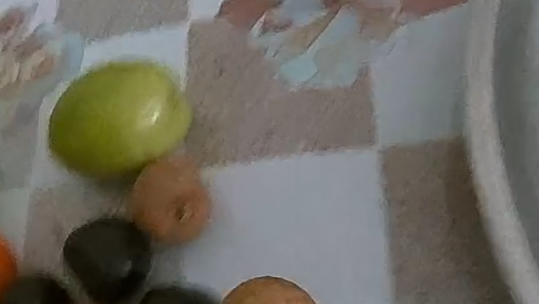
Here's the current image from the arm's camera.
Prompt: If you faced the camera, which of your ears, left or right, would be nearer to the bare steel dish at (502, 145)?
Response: Left

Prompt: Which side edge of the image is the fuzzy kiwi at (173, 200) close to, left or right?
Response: Left

